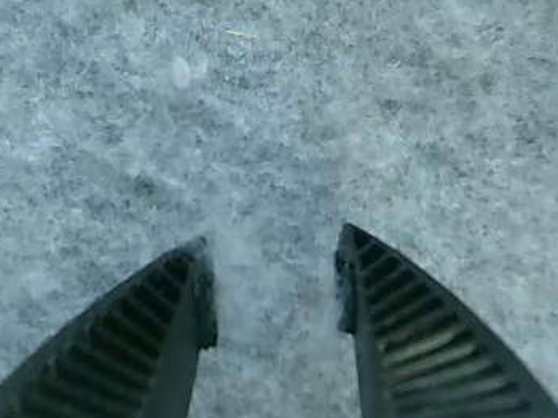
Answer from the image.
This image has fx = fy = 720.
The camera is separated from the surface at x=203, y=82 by 13.1 cm.
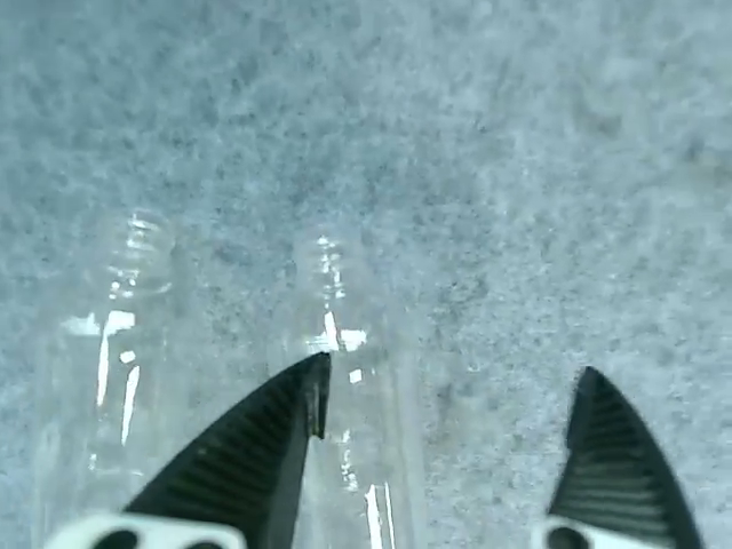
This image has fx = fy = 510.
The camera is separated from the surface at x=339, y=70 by 13.5 cm.
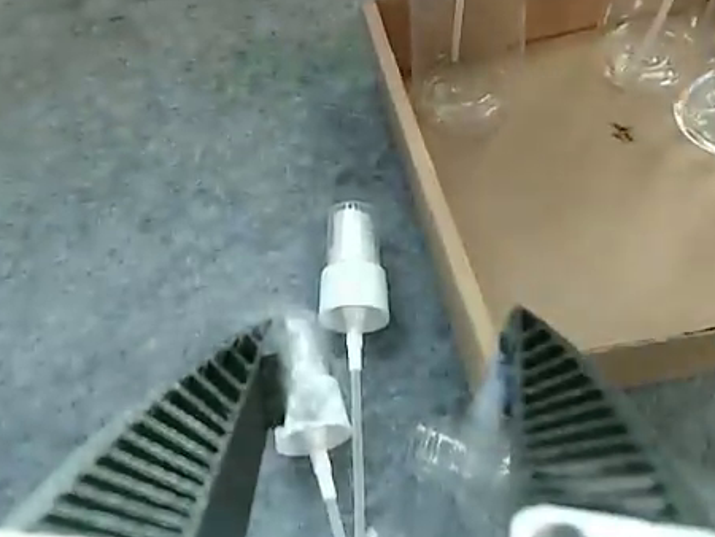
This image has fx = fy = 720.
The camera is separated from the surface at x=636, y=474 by 9.1 cm.
